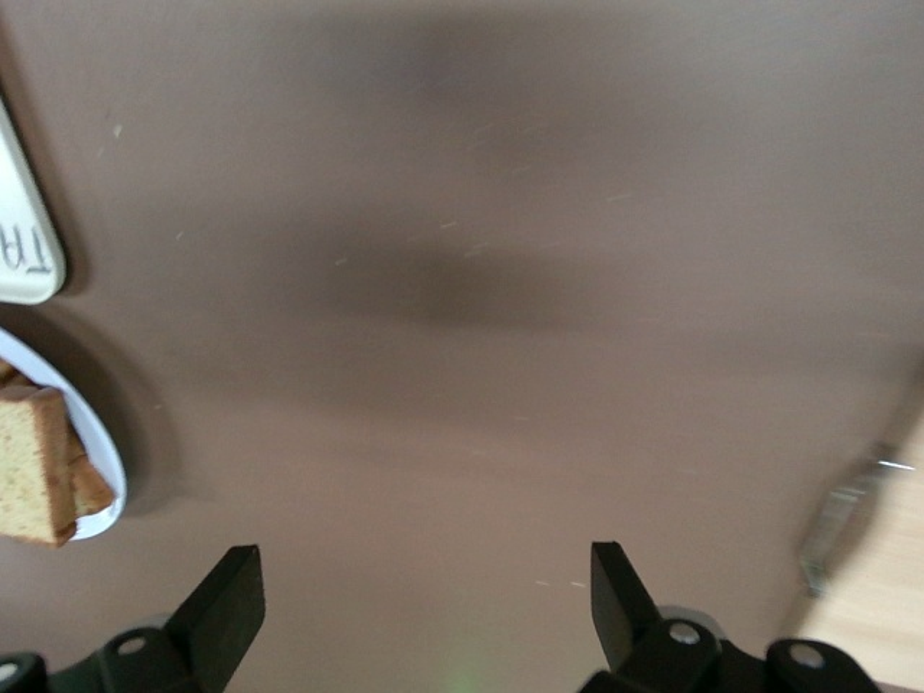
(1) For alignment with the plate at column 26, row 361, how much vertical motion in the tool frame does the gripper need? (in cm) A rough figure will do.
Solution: Up 3 cm.
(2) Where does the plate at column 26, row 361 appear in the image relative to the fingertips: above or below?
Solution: Above.
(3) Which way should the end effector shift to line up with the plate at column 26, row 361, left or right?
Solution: Left.
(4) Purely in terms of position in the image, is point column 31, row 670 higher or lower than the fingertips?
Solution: Lower.
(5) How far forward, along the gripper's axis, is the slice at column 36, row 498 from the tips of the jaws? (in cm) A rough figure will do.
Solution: 20 cm.
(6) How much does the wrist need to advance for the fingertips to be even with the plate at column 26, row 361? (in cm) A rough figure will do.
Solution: 20 cm.
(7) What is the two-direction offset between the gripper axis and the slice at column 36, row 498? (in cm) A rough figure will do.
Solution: Left 27 cm, down 6 cm.
